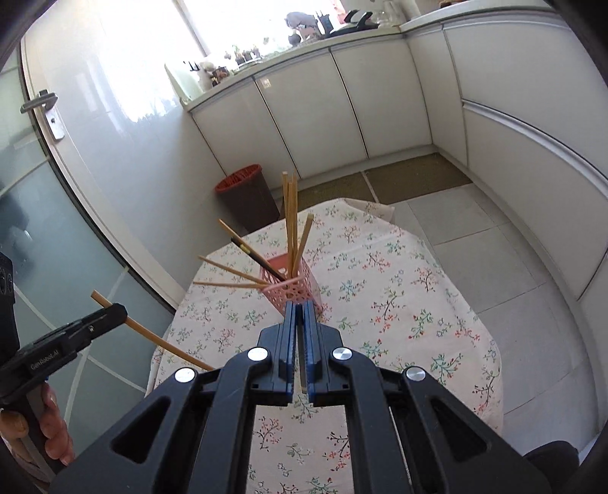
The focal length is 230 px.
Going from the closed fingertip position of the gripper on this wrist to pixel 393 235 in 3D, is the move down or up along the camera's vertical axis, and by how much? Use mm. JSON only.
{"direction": "up", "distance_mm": 69}

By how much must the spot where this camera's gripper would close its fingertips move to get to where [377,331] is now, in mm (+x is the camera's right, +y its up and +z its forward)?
(119, -88, 204)

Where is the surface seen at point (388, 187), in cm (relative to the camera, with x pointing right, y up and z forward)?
(43.8, 31.6, 107.2)

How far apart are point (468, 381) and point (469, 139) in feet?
2.956

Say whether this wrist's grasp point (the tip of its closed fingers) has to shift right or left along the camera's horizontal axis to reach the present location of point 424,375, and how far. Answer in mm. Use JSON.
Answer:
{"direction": "right", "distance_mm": 36}

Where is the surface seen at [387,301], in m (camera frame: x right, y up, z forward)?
(0.145, -0.083, 0.365)

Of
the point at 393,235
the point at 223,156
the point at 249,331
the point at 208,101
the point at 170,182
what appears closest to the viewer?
the point at 249,331

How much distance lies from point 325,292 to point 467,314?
0.262 metres

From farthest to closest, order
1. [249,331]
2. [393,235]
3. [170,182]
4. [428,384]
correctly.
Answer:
[170,182] > [393,235] > [249,331] > [428,384]

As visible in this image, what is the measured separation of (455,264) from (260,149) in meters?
1.081

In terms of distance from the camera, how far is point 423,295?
342mm

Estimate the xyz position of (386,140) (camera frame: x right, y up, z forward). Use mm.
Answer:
(468, 599, 1111)

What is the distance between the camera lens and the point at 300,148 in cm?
117.3

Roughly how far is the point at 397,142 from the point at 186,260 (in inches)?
47.27

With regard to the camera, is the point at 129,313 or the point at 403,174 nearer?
the point at 129,313

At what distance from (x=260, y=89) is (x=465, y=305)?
1.193 metres

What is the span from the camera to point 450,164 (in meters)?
1.005

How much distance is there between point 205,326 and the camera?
0.487 m

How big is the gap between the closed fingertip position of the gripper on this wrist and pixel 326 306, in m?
0.291

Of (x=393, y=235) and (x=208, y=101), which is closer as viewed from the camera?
(x=393, y=235)

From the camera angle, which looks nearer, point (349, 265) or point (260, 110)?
point (349, 265)

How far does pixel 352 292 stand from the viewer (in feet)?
1.338

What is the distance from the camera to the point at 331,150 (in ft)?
3.858

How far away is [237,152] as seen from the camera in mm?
1194

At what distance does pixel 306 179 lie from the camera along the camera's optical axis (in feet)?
4.299

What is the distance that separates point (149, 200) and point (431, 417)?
3.009 feet

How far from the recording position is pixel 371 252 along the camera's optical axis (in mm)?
458
